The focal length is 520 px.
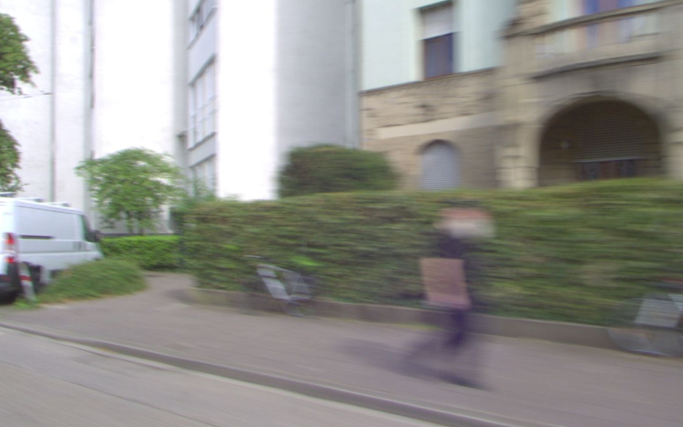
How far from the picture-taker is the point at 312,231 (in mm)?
8698

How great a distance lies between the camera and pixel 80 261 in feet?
46.1

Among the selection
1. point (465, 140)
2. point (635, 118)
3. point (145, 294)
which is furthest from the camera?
point (465, 140)

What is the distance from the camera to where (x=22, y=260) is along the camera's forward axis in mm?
10634

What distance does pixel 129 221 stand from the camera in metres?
24.8

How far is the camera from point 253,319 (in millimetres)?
8439

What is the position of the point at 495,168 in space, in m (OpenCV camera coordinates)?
(3.89, -1.10, 12.90)

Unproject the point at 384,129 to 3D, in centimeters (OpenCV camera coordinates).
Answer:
(127, -233, 1493)

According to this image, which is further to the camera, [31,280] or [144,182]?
[144,182]

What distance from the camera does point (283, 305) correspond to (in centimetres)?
883

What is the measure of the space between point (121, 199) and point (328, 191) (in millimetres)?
13025

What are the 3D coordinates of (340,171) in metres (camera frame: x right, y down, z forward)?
(0.01, -0.78, 9.92)

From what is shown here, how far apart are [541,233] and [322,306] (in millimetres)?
3698

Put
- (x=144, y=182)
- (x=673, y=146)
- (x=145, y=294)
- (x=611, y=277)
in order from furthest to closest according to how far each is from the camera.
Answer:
(x=144, y=182) > (x=145, y=294) > (x=673, y=146) > (x=611, y=277)

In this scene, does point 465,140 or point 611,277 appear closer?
point 611,277

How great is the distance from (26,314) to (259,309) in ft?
15.1

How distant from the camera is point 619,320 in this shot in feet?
19.1

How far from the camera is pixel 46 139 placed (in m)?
34.8

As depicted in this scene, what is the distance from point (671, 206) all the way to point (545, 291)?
1716 mm

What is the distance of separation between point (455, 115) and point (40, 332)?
1027 cm

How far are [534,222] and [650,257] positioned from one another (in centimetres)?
137

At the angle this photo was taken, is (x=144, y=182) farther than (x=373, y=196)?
Yes

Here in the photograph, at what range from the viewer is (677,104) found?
880 centimetres
